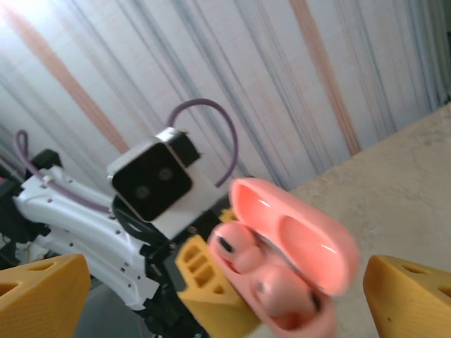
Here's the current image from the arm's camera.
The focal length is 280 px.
What's the approach distance from the fingertips to the pink earbud @ 237,248?
Answer:
1.1 cm.
sideways + vertical offset from gripper axis to the coral-pink case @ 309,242
Answer:
2.6 cm right; 1.2 cm up.
Where is the pink earbud @ 237,248 left-right relative to the gripper fingers, and how far?
Answer:
0.4 cm right.
Looking at this photo, what's the depth of the coral-pink case?
Answer:
8.8 cm.
